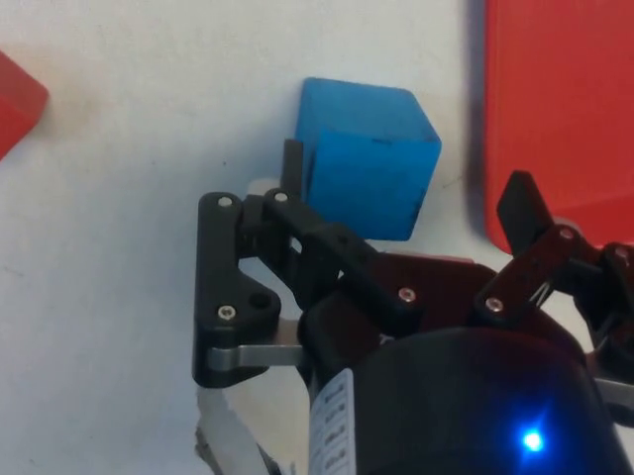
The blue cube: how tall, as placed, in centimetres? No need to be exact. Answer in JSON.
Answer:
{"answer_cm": 5}
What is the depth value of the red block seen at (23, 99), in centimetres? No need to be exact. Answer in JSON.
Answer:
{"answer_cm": 23}
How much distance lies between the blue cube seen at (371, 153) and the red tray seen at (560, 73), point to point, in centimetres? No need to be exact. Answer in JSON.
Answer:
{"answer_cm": 11}
